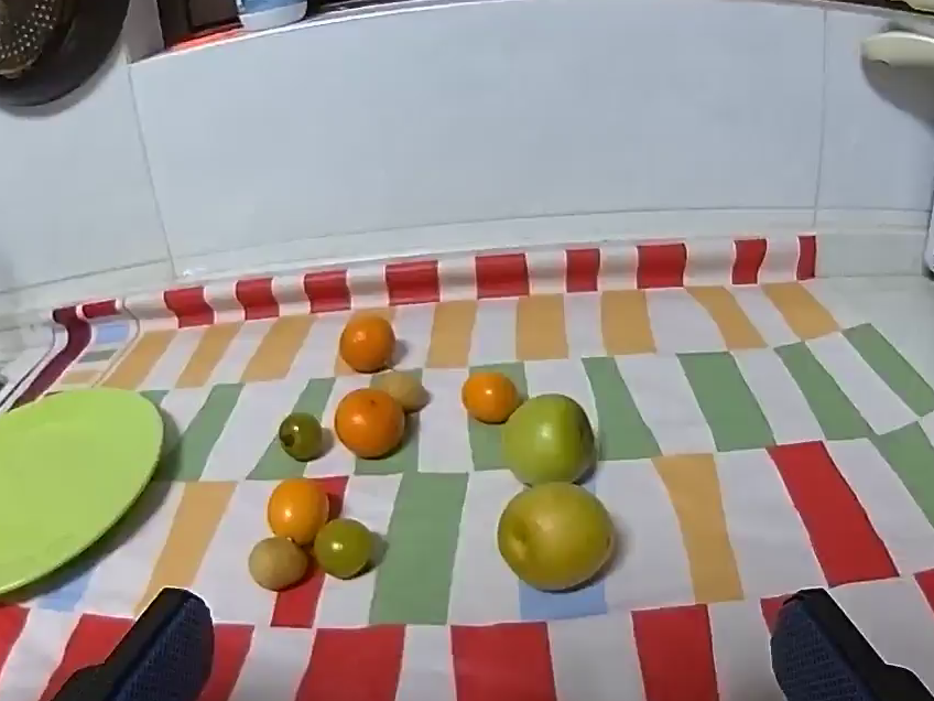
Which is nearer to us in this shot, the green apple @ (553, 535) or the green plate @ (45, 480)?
the green apple
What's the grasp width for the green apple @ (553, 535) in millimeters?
roughly 47 millimetres
